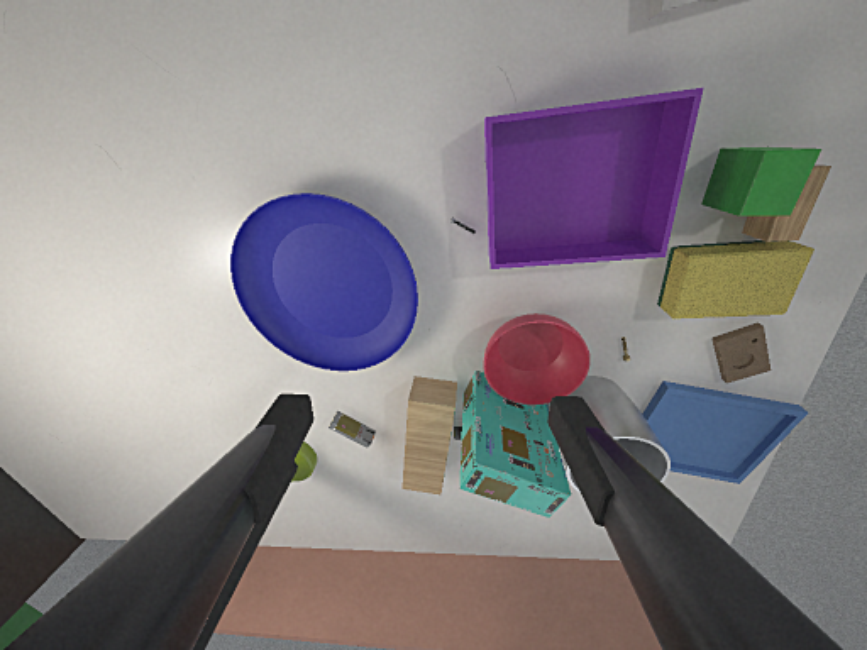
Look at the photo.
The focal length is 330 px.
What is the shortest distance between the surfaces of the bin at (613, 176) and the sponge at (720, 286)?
2.8 centimeters
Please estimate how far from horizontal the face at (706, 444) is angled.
0 degrees
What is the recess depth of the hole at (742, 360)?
0.4 centimeters
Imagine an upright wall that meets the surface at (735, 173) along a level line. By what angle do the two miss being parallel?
0 degrees
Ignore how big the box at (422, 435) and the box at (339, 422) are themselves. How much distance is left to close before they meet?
5.0 centimeters
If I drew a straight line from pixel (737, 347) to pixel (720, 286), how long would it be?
10.1 centimeters
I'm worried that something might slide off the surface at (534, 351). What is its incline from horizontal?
0 degrees
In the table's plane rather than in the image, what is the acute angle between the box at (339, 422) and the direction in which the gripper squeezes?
33 degrees
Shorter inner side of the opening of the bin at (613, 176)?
11.1 centimeters
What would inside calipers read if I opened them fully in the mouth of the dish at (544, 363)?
10.6 centimeters
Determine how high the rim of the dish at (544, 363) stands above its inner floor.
4.0 centimeters
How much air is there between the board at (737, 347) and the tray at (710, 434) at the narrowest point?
1.7 centimeters
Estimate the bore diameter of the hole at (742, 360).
2.1 centimeters
